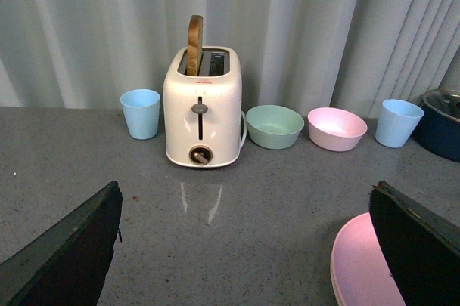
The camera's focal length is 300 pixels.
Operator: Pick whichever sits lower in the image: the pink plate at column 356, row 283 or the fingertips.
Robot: the pink plate at column 356, row 283
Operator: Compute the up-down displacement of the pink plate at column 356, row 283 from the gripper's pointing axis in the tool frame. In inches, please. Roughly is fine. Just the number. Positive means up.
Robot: -11
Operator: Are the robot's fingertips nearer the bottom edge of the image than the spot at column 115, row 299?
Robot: no
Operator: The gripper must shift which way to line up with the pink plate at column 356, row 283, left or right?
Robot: right
